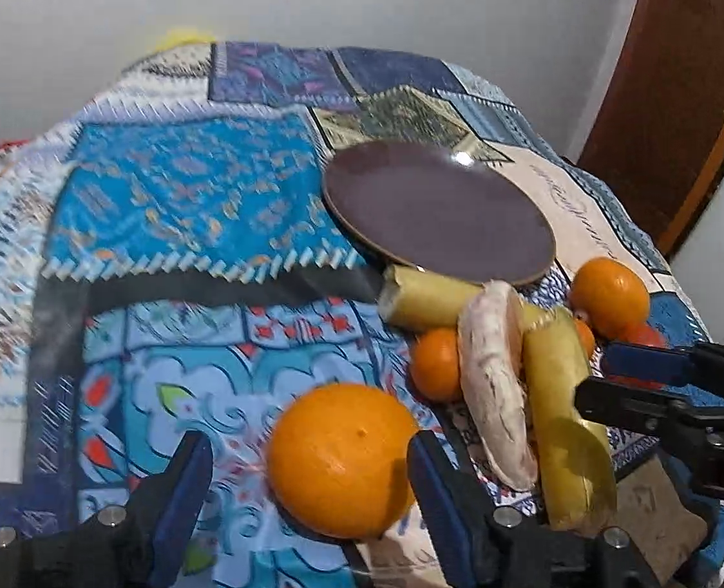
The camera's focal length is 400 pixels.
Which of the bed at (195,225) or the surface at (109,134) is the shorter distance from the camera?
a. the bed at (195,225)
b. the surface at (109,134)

a

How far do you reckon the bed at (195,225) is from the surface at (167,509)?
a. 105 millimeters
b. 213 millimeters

b

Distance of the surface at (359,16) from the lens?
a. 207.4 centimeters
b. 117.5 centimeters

b

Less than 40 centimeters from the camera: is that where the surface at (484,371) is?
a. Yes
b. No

a

